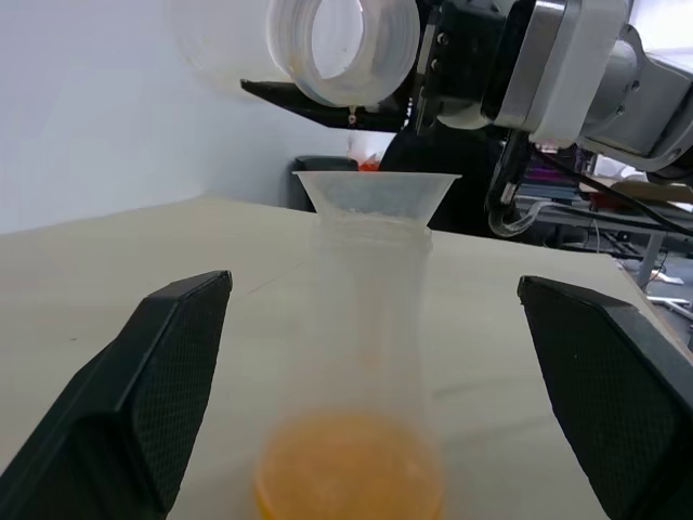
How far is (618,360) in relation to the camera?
66 millimetres

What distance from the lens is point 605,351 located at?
6.9 centimetres

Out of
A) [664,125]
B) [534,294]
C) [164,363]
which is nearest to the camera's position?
[164,363]

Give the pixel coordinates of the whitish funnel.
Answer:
[375, 193]

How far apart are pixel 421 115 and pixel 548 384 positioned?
136 millimetres

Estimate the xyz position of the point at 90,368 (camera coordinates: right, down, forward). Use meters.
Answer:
(-0.037, 0.015, 0.061)

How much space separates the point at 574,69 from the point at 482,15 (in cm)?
4.5

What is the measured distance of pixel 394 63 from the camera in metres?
0.168

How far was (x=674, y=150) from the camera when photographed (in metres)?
0.213

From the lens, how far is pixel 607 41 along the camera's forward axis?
136mm

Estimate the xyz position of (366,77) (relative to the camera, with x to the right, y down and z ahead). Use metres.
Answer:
(0.008, -0.074, 0.172)

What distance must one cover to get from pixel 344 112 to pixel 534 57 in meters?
0.086

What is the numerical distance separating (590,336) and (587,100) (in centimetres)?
10.4

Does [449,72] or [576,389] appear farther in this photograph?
[449,72]

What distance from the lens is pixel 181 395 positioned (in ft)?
0.232

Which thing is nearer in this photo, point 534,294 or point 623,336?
point 623,336

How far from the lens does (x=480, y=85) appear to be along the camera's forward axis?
0.172m

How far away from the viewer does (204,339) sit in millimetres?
82
